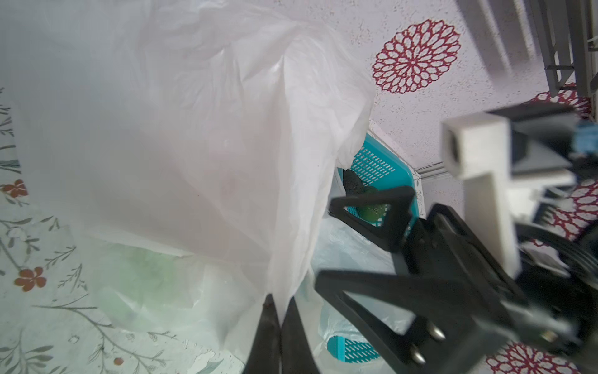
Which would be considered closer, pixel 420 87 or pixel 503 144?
pixel 503 144

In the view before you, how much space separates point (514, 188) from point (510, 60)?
56.0cm

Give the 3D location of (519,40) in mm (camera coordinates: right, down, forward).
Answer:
(475, -270, 418)

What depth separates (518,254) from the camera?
12.2cm

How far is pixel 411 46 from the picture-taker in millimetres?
452

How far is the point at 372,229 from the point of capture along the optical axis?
0.205m

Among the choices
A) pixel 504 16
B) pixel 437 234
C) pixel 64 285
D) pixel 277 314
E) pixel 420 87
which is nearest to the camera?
pixel 277 314

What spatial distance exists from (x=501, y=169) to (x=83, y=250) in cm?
32.7

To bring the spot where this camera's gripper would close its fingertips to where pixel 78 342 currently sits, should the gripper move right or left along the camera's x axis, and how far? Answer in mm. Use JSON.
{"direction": "left", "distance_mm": 181}

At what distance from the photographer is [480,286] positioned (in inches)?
4.19

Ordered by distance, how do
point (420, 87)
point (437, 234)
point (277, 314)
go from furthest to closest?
point (420, 87) > point (437, 234) > point (277, 314)

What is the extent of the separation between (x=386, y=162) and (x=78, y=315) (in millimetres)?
509

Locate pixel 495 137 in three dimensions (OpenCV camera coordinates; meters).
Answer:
(0.113, -0.024, 0.110)

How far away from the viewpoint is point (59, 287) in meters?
0.185

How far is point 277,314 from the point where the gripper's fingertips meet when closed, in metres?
0.017

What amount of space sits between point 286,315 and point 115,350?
22.5cm

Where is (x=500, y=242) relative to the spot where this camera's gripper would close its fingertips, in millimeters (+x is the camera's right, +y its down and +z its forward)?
(129, -20, 27)

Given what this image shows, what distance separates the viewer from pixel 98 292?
0.198m

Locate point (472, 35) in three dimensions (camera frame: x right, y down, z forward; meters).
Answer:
(0.384, -0.282, 0.419)

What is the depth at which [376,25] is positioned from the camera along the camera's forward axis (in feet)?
1.385

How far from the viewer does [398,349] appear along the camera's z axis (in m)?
0.120

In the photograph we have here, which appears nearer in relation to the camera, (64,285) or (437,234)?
(437,234)

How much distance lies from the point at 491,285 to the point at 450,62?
548 mm

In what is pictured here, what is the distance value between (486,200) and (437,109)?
58.6 cm

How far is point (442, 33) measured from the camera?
1.389 feet

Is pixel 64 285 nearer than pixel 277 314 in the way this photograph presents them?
No

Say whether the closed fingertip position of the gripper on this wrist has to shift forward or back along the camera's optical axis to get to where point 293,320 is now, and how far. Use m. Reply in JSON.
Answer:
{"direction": "back", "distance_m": 0.019}
